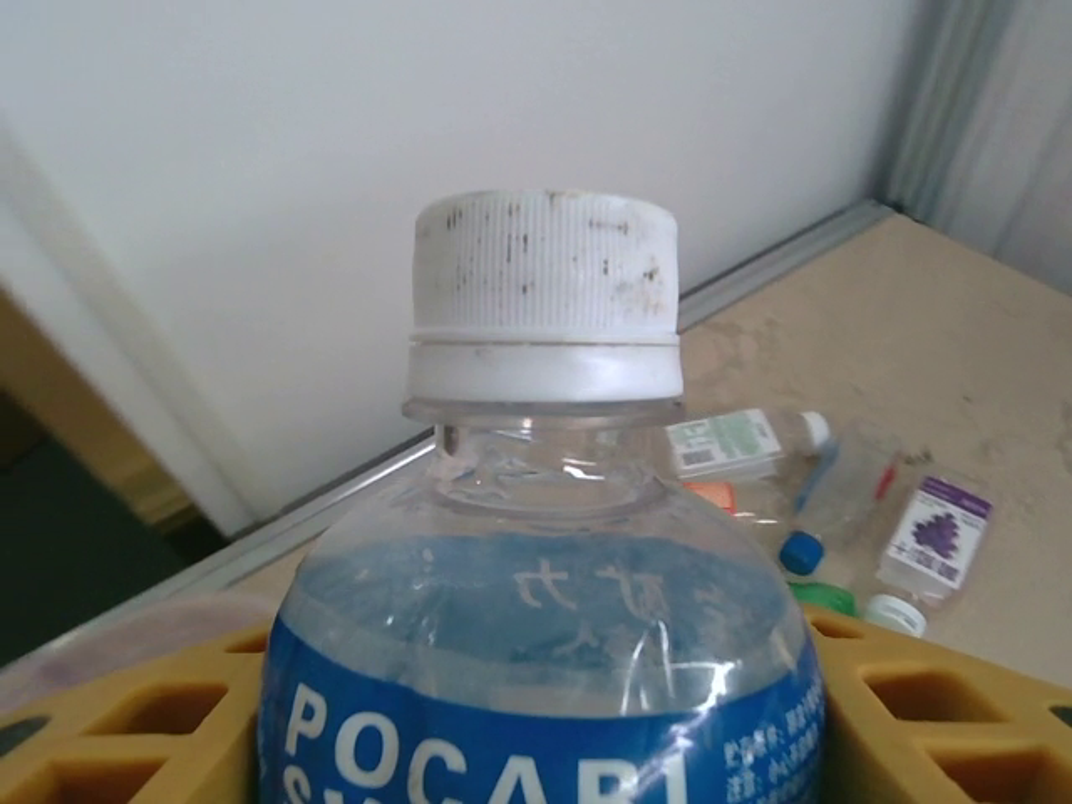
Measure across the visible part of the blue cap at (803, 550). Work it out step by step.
Real span ≈ 3.4 cm
Endpoints: (790, 571), (813, 536)
Apparent span = √((813 − 790)² + (571 − 536)²) = 42 px
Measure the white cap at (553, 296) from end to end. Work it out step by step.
Real span ≈ 3.1 cm
Endpoints: (414, 296), (677, 296)
Apparent span = 677 − 414 = 263 px
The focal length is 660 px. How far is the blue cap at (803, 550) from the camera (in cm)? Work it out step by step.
Distance from the camera = focal length × real span / apparent span = 660 × 3.4 / 42 = 53.4 cm
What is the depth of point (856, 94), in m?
0.822
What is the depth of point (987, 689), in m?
0.065
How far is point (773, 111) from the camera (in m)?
0.759
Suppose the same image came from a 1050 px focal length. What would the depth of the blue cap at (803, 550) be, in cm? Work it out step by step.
Distance from the camera = focal length × real span / apparent span = 1050 × 3.4 / 42 = 85.0 cm
